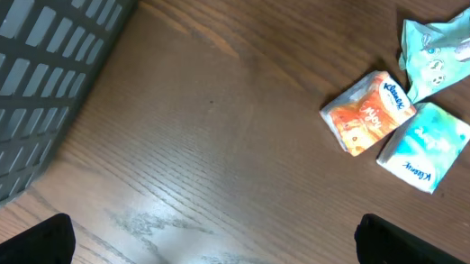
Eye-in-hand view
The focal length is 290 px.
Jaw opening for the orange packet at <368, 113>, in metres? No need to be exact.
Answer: About 0.07 metres.
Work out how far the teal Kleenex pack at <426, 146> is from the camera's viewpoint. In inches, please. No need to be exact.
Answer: Around 11 inches.
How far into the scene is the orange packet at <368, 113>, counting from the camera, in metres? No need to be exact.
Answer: 0.27 metres or so.
